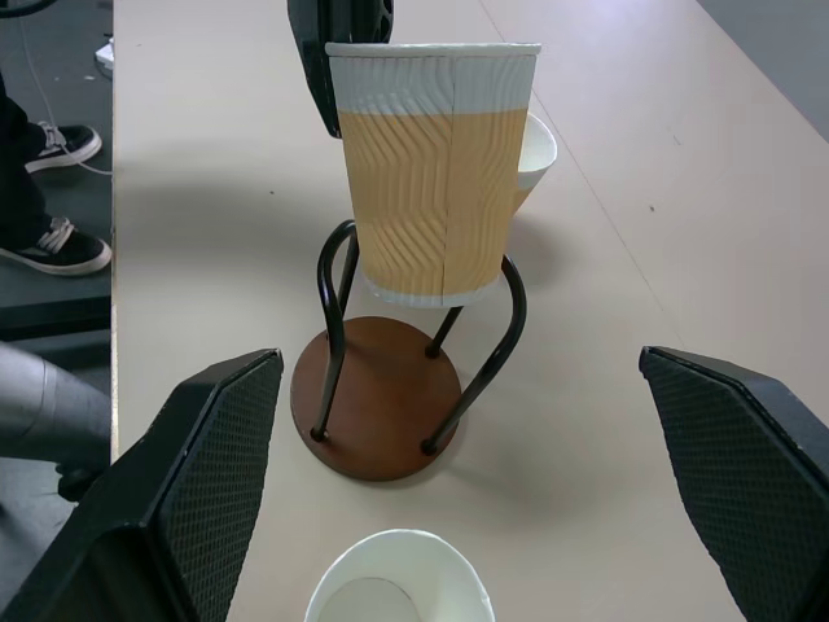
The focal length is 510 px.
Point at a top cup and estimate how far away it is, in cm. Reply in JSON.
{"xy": [433, 115], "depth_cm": 15.6}
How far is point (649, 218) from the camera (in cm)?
47.0
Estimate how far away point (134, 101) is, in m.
0.403
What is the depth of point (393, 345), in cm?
33.3
